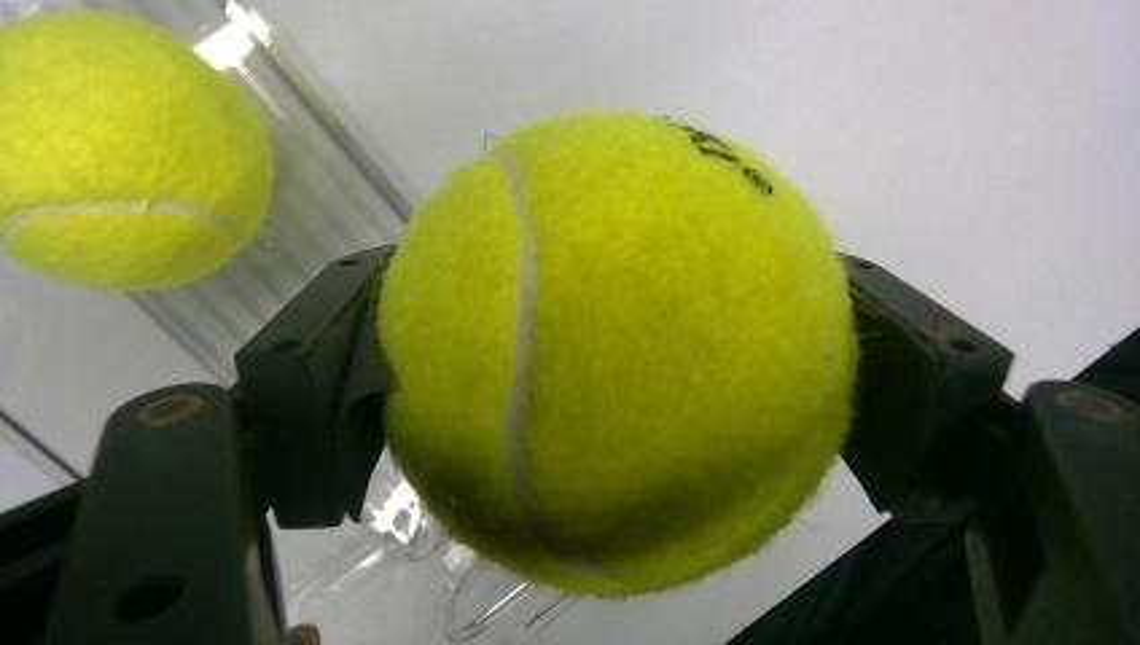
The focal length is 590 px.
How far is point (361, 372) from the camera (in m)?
0.081
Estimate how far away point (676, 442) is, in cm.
6.8
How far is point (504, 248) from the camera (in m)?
0.069
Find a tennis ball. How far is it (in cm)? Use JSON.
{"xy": [619, 329], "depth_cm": 6.6}
